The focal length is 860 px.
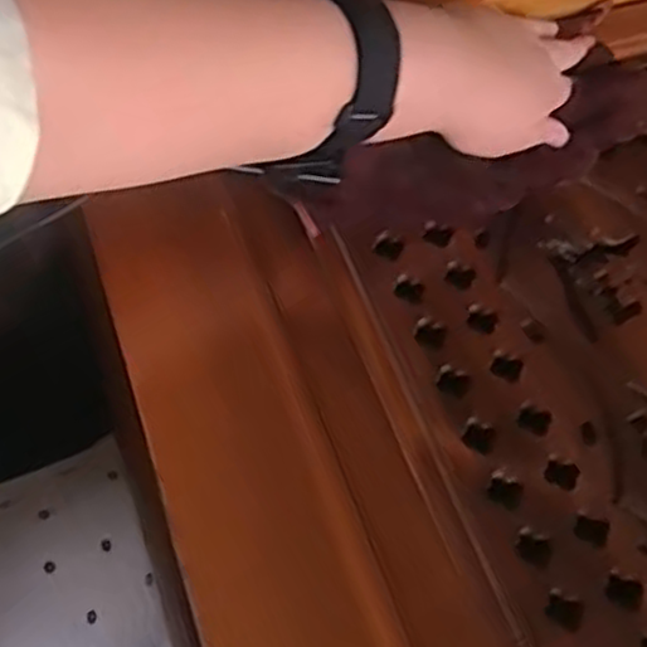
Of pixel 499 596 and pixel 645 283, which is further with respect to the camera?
pixel 645 283

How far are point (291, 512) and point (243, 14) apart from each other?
0.674ft

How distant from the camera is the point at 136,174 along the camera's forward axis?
33.8cm

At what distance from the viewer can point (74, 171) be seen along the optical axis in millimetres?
317

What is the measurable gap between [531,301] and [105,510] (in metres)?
0.304

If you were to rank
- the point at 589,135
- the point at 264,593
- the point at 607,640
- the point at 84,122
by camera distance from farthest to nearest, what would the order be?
1. the point at 589,135
2. the point at 607,640
3. the point at 264,593
4. the point at 84,122

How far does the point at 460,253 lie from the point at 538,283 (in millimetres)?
43

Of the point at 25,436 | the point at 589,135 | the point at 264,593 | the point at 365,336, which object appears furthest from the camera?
the point at 25,436

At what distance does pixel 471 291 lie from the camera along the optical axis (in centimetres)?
47.0

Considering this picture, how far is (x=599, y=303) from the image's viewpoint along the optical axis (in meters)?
0.479

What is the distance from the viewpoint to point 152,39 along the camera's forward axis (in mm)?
292

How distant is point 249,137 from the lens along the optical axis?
34.9 cm

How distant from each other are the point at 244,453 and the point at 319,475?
3.4 cm

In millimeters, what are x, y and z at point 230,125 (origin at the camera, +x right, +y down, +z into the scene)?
(-37, -79, 334)

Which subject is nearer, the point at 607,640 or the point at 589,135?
the point at 607,640

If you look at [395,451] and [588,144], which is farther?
[588,144]

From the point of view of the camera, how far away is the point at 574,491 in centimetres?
43.1

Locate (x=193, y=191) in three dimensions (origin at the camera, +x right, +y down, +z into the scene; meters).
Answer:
(-0.066, -0.067, 0.428)

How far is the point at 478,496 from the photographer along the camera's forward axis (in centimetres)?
42.3

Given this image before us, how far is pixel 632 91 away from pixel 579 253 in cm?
9.9

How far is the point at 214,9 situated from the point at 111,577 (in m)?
0.386

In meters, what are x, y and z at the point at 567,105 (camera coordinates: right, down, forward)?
(0.136, -0.124, 0.498)

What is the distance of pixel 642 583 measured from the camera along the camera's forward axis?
0.415 metres
